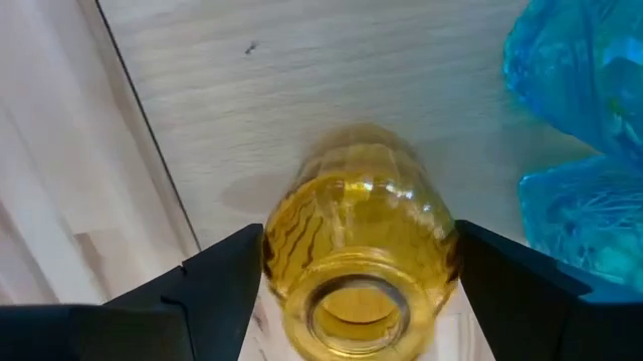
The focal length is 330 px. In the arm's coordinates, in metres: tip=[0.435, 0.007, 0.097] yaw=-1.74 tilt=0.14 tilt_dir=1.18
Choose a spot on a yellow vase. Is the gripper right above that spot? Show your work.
Yellow vase: pixel (360, 257)
Spot straight below the gripper: (360, 236)
Gap right in the image ≈ 0.001 m
Gap up in the image ≈ 0.009 m (measured parallel to the ground, though from here the point appears below the landing spot)
Image right, in the arm's axes = (cos(yaw), sin(yaw)) = (cos(-1.74), sin(-1.74)) = (-0.168, -0.986)
Image up, in the arm's axes = (-sin(yaw), cos(yaw)) = (0.986, -0.168)
Move = gap right * image right + gap up * image up = 0.001 * (-0.168, -0.986) + 0.009 * (0.986, -0.168) = (0.009, -0.002) m
Target = tip + move = (0.435, 0.007) + (0.009, -0.002) = (0.444, 0.005) m
Distance to move = sqrt(0.009^2 + (-0.002)^2) = 0.009 m
Lined up (within 0.02 m)? 0.009 < 0.02, so yes
